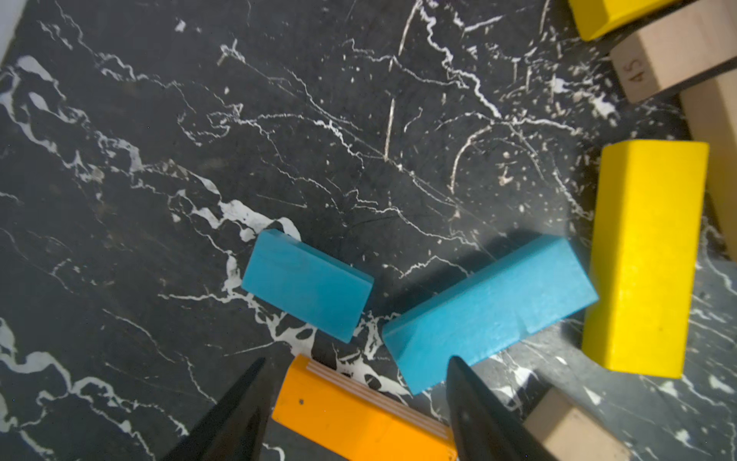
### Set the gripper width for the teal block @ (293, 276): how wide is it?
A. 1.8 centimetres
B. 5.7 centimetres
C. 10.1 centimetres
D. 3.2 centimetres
D. 3.2 centimetres

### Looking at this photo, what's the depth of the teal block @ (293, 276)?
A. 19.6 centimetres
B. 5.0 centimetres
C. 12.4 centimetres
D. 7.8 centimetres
C. 12.4 centimetres

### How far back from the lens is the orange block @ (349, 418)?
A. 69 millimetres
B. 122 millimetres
B. 122 millimetres

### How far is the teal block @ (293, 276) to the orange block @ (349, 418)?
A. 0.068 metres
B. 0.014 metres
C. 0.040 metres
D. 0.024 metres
A. 0.068 metres

